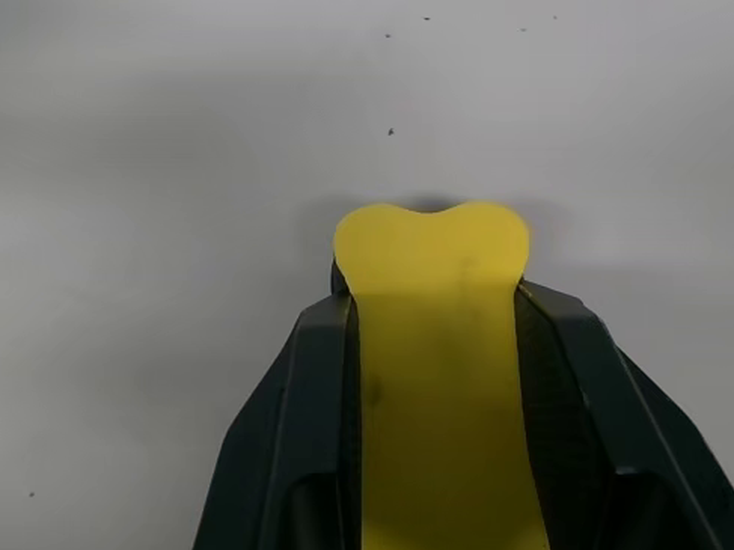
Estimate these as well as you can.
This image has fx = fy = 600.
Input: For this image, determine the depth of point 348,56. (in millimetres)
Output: 136 millimetres.
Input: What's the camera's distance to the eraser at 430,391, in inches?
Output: 3.5 inches.
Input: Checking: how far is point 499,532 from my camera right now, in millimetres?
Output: 84 millimetres.
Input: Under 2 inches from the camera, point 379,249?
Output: No.
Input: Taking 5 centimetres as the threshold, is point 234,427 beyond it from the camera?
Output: Yes.
